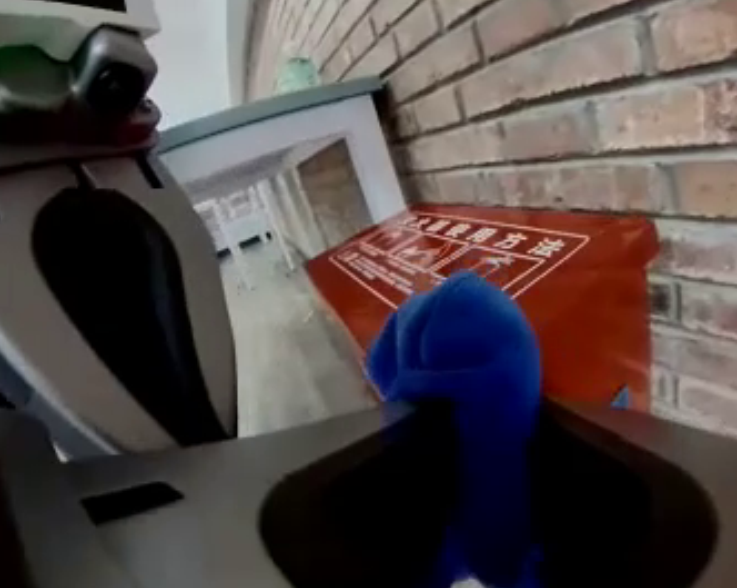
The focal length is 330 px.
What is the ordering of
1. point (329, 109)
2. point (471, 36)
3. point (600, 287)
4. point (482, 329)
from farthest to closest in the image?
point (329, 109) > point (471, 36) > point (600, 287) > point (482, 329)

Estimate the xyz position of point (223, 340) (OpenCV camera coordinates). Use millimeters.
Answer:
(-52, 17, 126)

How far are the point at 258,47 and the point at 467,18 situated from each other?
61.32 inches

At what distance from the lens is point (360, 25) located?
0.50 meters

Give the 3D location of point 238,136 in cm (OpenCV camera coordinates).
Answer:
(-20.6, -22.3, 48.7)

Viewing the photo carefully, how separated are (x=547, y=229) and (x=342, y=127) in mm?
413

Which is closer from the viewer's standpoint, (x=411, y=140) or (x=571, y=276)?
(x=571, y=276)

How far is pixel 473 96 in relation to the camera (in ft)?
1.11

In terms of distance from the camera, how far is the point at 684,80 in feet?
0.43

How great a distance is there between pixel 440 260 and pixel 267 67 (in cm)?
155.4

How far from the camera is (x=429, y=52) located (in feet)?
1.23

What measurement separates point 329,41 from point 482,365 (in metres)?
0.82

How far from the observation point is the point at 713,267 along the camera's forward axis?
175mm

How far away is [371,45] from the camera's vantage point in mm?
500

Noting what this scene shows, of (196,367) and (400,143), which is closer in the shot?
(196,367)

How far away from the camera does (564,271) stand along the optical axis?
178mm

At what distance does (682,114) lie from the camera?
5.68 inches
